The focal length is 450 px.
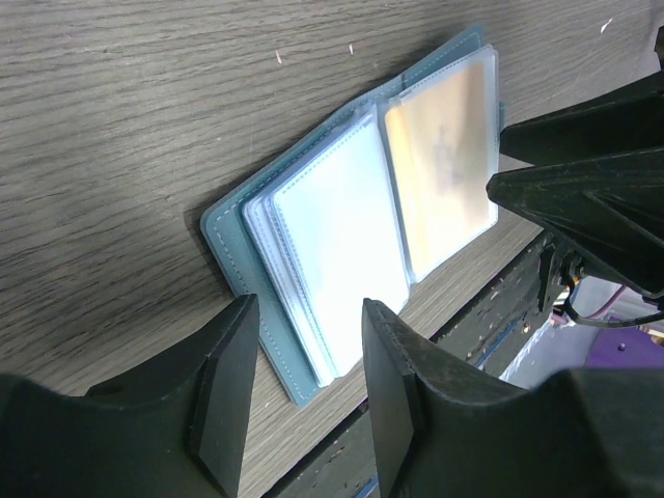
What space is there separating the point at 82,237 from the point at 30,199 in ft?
0.05

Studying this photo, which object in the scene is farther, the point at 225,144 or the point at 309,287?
the point at 309,287

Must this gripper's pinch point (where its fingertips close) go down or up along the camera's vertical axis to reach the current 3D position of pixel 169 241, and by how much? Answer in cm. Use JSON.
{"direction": "up", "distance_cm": 2.1}

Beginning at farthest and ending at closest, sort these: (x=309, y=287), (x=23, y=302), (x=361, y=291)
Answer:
(x=361, y=291) > (x=309, y=287) > (x=23, y=302)

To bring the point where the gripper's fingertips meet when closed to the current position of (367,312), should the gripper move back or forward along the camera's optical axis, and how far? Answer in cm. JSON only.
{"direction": "back", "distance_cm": 2.1}

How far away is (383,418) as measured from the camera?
101 millimetres

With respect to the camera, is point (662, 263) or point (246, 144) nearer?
point (246, 144)

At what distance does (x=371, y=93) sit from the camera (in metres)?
0.17

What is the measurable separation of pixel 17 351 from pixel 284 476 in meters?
0.14

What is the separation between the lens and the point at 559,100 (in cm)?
33.3

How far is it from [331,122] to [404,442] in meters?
0.12

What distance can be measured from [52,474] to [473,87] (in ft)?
0.65

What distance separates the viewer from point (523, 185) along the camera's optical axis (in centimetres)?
18.6

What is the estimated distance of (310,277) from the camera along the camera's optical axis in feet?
0.53

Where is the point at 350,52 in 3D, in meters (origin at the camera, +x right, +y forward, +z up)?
(0.006, 0.163, 0.071)

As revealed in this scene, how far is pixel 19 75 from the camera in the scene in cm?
9.2

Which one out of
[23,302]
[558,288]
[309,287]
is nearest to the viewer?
[23,302]

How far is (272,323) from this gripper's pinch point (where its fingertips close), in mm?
19

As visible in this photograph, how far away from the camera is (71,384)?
0.389 ft

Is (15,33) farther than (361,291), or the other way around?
(361,291)

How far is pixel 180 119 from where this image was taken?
4.78 inches

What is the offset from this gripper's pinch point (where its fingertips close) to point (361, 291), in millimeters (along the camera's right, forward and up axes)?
(21, 37, 1)

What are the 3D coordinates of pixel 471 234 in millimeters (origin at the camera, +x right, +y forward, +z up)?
(71, 231, 7)

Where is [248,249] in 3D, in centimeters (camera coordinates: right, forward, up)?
(-2.7, 14.3, 0.0)

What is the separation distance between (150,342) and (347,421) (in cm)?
13.6

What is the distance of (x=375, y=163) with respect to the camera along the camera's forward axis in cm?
17.0

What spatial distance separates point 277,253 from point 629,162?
0.13m
